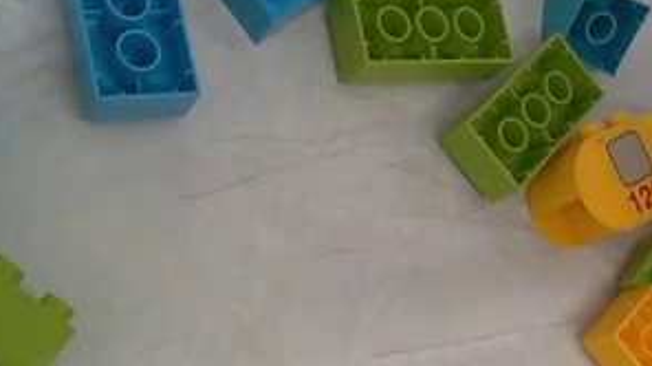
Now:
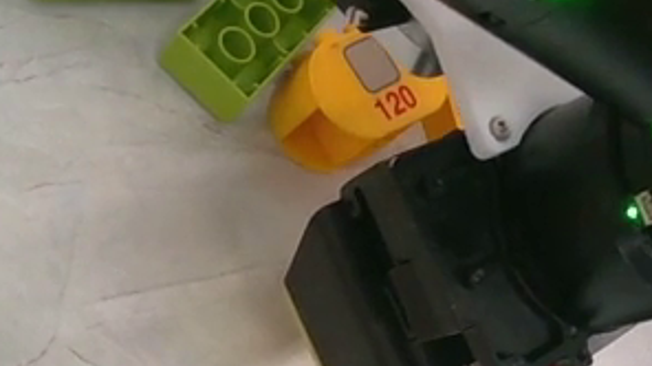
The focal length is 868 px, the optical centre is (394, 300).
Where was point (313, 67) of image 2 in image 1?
[579, 159]
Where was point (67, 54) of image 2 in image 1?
[366, 133]
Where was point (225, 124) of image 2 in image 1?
[489, 201]
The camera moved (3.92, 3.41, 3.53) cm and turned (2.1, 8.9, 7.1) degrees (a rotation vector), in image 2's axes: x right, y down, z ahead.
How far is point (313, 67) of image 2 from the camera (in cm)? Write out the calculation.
In image 1: (579, 159)
Lens distortion: small
Without the rotation = (579, 159) rotated by (-2.1, -8.9, -7.1) degrees = (425, 181)
Disparity in y = 181 - 67 = 114 px
Pixels from centre = 181 - 300 = -119 px
Depth = (focal length × move down - pixels from centre × move ahead) / disparity = (868 × 3.41 - (-119) × 3.53) / 114 = (2959.88 - (-420.07)) / 114 = 3379.95 / 114 = 29.6 cm
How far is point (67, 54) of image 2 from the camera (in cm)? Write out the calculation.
In image 1: (366, 133)
Lens distortion: small
Without the rotation = (366, 133) rotated by (-2.1, -8.9, -7.1) degrees = (211, 176)
Disparity in x = 211 - 67 = 144 px
Pixels from centre = 211 - 394 = -183 px
Depth = (focal length × move right - pixels from centre × move ahead) / disparity = (868 × 3.92 - (-183) × 3.53) / 144 = (3402.56 - (-645.99)) / 144 = 4048.55 / 144 = 28.1 cm
